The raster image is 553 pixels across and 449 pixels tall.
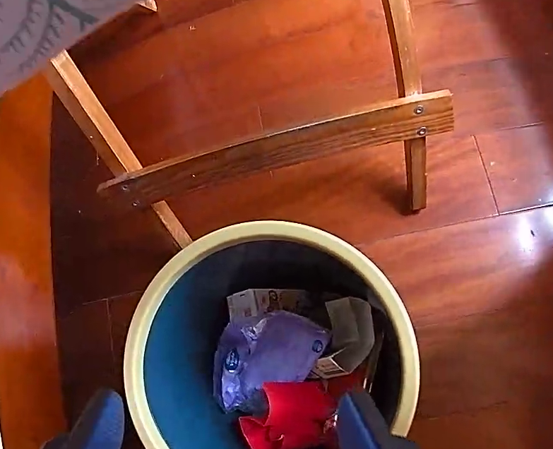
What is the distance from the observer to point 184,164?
0.462 m

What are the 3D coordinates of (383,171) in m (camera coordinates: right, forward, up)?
(0.144, 0.570, 0.073)

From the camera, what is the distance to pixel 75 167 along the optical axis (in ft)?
2.288

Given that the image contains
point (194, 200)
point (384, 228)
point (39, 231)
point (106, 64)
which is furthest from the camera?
point (106, 64)

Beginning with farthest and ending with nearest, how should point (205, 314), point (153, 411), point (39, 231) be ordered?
point (39, 231)
point (205, 314)
point (153, 411)

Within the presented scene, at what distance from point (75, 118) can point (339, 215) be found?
1.140ft

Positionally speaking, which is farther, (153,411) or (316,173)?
(316,173)

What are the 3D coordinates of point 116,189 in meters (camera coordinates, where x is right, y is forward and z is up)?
(-0.186, 0.483, 0.044)

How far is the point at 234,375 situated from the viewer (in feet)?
1.348

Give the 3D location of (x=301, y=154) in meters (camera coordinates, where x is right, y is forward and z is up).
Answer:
(0.027, 0.459, 0.075)

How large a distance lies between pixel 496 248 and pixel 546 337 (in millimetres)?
136

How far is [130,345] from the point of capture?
335 millimetres

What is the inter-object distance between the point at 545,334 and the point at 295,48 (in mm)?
555

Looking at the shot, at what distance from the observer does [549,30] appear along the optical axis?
1.840 ft

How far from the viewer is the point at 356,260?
306 mm

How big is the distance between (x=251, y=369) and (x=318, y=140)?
0.796ft

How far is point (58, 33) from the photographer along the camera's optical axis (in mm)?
89

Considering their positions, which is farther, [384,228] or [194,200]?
[194,200]

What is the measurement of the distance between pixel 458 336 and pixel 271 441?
27.8 centimetres

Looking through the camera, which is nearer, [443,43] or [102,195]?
[102,195]

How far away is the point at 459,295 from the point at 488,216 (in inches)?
4.42

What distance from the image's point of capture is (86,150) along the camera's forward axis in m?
0.702

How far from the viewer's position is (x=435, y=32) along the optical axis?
0.602 metres
